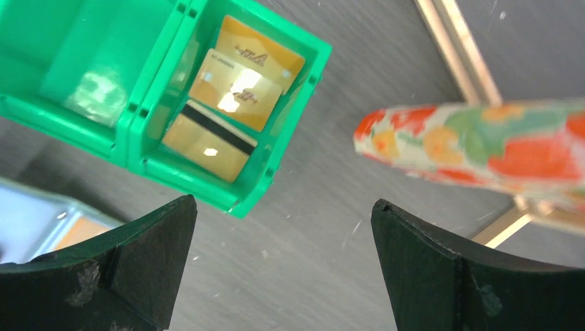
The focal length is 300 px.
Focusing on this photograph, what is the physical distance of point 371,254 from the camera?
37.3 centimetres

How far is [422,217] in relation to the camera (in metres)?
0.385

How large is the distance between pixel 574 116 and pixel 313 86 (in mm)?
175

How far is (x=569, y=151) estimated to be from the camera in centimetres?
13.0

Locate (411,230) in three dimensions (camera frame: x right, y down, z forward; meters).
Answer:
(0.041, 0.022, 0.103)

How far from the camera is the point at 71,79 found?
0.960 ft

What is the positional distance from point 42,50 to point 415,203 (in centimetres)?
42.6

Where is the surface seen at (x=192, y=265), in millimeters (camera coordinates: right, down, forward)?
(-110, 110, 328)

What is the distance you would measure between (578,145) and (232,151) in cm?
27.1

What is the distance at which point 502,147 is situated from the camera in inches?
6.09

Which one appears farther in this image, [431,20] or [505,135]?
[431,20]

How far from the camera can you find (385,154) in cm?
24.1

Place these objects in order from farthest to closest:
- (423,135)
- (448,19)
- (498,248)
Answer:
(498,248) > (448,19) > (423,135)

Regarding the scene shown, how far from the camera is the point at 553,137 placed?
0.134 m

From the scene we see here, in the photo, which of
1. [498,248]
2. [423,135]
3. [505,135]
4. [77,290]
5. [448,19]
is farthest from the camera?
[498,248]

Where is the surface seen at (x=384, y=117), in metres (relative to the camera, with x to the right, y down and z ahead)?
(0.075, -0.039, 0.247)

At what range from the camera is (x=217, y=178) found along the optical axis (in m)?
0.315

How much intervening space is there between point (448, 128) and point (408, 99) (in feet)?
0.658

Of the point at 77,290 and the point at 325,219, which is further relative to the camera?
the point at 325,219

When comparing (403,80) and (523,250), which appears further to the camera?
(523,250)

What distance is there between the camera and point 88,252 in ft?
0.260

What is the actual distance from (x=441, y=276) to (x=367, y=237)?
0.297 m

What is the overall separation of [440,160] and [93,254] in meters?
0.193
